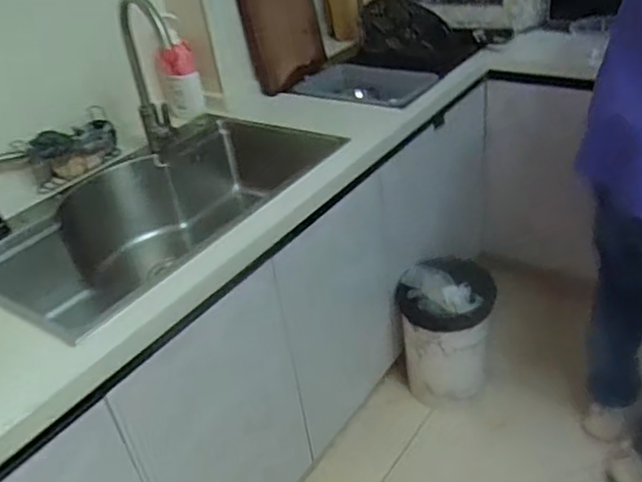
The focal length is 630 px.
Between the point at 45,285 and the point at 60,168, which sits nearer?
the point at 45,285

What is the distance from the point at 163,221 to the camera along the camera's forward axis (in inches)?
61.23

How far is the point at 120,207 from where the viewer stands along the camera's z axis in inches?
57.03

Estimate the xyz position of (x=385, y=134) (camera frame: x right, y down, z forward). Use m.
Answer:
(0.151, -0.249, 1.471)

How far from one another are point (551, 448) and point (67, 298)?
4.022 ft

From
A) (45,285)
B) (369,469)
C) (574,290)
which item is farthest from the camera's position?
(574,290)

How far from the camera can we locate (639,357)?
4.772ft

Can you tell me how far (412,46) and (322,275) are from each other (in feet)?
2.43

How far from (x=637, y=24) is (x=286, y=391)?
103.2 centimetres

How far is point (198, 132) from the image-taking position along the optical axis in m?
1.59

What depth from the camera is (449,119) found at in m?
1.71

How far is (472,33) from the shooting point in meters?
1.78

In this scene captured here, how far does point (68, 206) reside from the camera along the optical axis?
4.375ft

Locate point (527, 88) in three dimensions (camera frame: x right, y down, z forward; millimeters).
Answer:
(611, -451, 1842)

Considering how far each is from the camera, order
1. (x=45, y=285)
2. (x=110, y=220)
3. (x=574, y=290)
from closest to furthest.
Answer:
(x=45, y=285) → (x=110, y=220) → (x=574, y=290)

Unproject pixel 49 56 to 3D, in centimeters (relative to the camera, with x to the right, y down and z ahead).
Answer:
(-62.3, -42.3, 145.7)

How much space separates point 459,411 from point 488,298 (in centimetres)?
31.8

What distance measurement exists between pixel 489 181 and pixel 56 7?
4.502 ft

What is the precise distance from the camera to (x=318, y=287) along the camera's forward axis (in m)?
1.50

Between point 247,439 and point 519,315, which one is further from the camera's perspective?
point 519,315

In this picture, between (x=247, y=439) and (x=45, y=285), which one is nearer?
(x=45, y=285)

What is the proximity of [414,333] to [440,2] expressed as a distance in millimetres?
1061

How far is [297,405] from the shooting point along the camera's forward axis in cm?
146.7
